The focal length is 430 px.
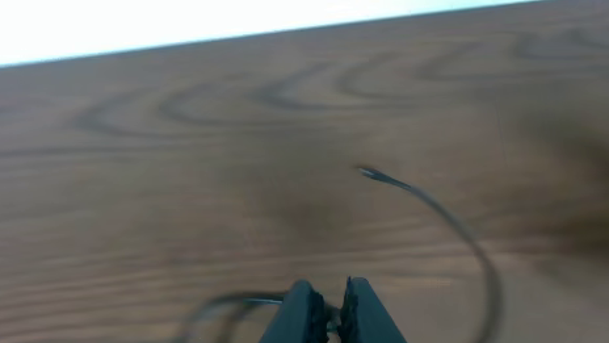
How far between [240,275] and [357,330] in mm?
333

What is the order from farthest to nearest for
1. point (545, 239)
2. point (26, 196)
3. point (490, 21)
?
point (490, 21) → point (26, 196) → point (545, 239)

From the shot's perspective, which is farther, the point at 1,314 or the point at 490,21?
the point at 490,21

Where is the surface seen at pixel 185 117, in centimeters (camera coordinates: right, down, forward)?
(-13.0, -6.0, 47.5)

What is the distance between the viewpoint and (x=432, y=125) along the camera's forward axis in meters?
0.469

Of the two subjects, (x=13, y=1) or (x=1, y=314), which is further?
(x=13, y=1)

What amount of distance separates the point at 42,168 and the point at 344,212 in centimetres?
30.8

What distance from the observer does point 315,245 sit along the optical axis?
1.322ft

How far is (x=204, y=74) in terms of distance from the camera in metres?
0.506

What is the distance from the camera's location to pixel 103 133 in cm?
46.5

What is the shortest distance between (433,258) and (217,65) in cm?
32.9

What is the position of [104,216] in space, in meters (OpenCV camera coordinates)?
(-0.190, 0.042, 0.418)

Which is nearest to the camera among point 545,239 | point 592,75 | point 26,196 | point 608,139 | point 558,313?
point 558,313

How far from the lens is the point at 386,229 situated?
409mm

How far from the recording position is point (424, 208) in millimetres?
420

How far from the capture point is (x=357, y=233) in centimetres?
40.7

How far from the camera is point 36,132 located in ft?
1.531

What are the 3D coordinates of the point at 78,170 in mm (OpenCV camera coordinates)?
(-228, -2, 444)

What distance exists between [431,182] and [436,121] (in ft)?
0.260

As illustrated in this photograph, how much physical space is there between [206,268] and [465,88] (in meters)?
0.351

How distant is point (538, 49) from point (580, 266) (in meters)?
0.289

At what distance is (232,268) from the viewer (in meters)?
0.393

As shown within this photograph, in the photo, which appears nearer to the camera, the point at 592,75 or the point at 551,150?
the point at 551,150
